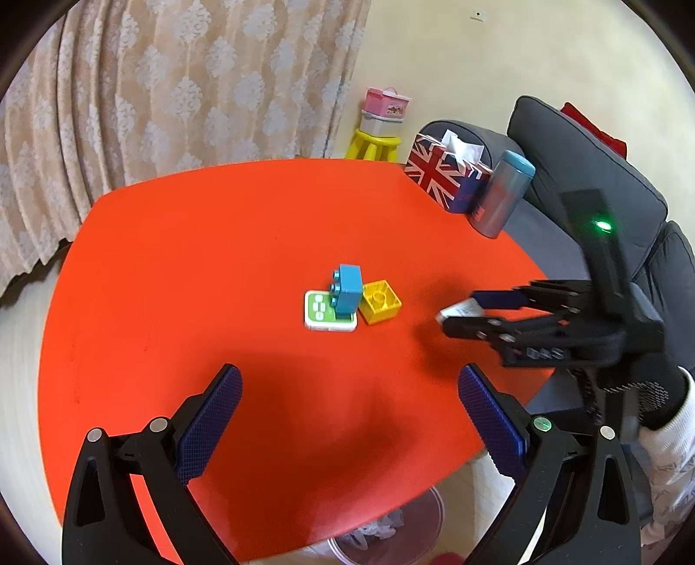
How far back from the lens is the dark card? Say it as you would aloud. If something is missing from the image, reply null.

null

What distance separates the grey cup from the camera? Say it as you would aloud. If something is missing from the image, reply null.

Thirty-eight centimetres.

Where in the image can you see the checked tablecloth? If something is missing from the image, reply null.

null

What is the depth value of the table at [216, 260]? Say it as you would aloud. If something is missing from the image, reply null.

Twenty-six centimetres.

Where in the image can you see the yellow block? If something is missing from the image, reply null.

[381, 300]

How far into the scene is the spot at [372, 250], counting from the camera? Say it as you would aloud.

Thirty-three centimetres.

Point to the green-and-white card. If something is missing from the image, reply null.

[323, 312]

closer to camera: the spot at [452, 393] or the spot at [292, 282]?

The spot at [452, 393].

